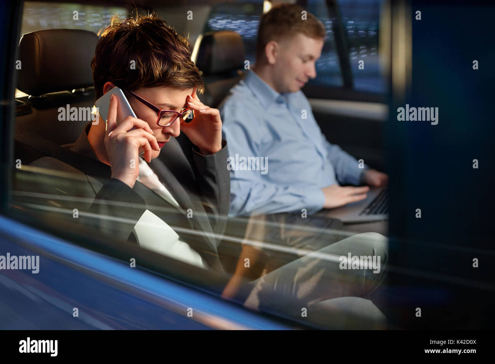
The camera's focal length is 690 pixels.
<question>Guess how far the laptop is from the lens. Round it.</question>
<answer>2.4 metres</answer>
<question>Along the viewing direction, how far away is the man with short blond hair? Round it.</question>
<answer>2.5 metres</answer>
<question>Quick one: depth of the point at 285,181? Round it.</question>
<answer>2.4 metres</answer>
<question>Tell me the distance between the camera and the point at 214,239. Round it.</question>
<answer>2.2 metres</answer>
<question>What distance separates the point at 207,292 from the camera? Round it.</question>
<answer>2.1 metres</answer>
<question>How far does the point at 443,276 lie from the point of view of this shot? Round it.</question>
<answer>2.0 metres</answer>
